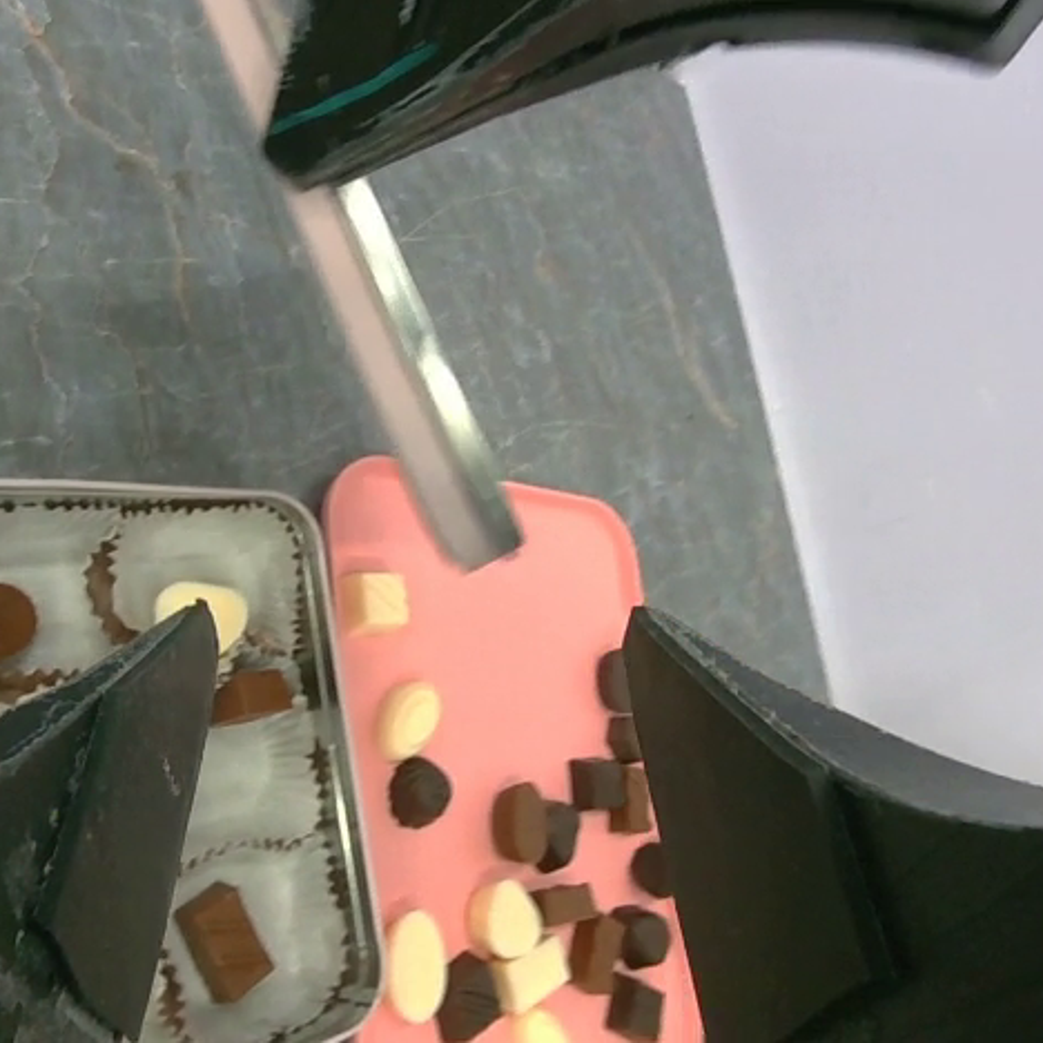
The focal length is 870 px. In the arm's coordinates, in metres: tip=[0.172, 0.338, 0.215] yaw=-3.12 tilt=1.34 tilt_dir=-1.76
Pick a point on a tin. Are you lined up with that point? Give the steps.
Tin: pixel (12, 620)
Spot straight below the gripper: (25, 747)
Error right in the picture: about -0.017 m
Error up in the picture: about 0.035 m
Picture right, in the arm's axes = (cos(yaw), sin(yaw)) = (cos(-3.12), sin(-3.12)) = (-1.000, -0.022)
Picture up, in the arm's axes = (-sin(yaw), cos(yaw)) = (0.022, -1.000)
Move = error right * picture right + error up * picture up = -0.017 * (-1.000, -0.022) + 0.035 * (0.022, -1.000) = (0.018, -0.035) m
Target = tip + move = (0.172, 0.338) + (0.018, -0.035) = (0.190, 0.303) m
Length of the move = sqrt(0.018^2 + (-0.035)^2) = 0.039 m
Lined up (within 0.02 m)? 0.039 >= 0.02, so no
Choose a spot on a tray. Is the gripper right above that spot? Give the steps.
Tray: pixel (502, 620)
Spot straight below the gripper: (25, 747)
Error right in the picture: about 0.221 m
Error up in the picture: about 0.080 m
Picture right, in the arm's axes = (cos(yaw), sin(yaw)) = (cos(-3.12), sin(-3.12)) = (-1.000, -0.022)
Picture up, in the arm's axes = (-sin(yaw), cos(yaw)) = (0.022, -1.000)
Move = error right * picture right + error up * picture up = 0.221 * (-1.000, -0.022) + 0.080 * (0.022, -1.000) = (-0.219, -0.085) m
Target = tip + move = (0.172, 0.338) + (-0.219, -0.085) = (-0.047, 0.253) m
Length of the move = sqrt((-0.219)^2 + (-0.085)^2) = 0.235 m
Lined up (within 0.02 m)? 0.235 >= 0.02, so no
